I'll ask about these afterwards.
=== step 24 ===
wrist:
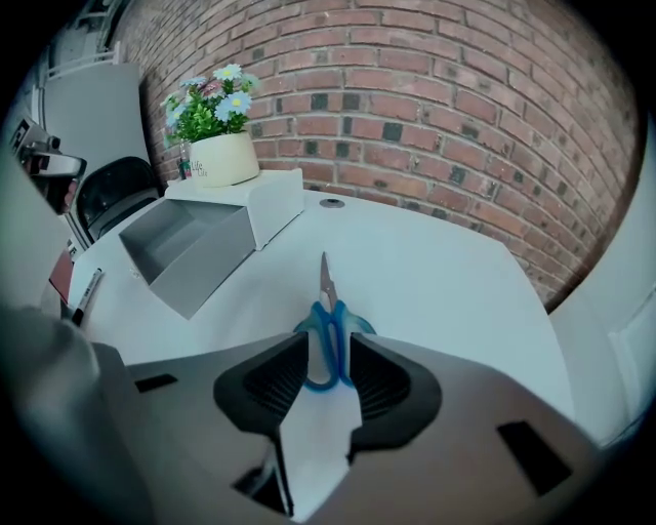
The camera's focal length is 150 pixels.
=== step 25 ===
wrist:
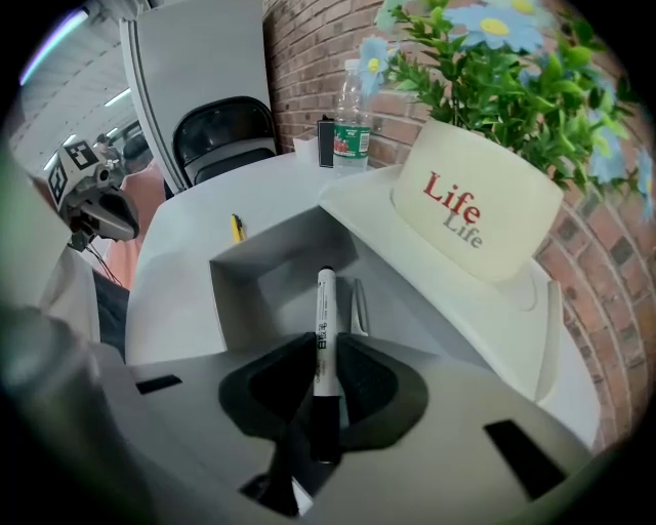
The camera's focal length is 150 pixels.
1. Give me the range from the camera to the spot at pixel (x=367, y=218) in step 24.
30.4 centimeters.
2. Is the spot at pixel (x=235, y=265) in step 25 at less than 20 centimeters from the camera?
Yes.
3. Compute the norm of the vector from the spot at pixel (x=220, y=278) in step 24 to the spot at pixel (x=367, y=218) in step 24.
27.2 centimeters.
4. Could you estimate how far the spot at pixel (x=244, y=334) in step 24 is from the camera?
12.0 centimeters.
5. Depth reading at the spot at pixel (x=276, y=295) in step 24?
15.4 centimeters.
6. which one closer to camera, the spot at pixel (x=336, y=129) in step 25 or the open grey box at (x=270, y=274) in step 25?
The open grey box at (x=270, y=274) in step 25.
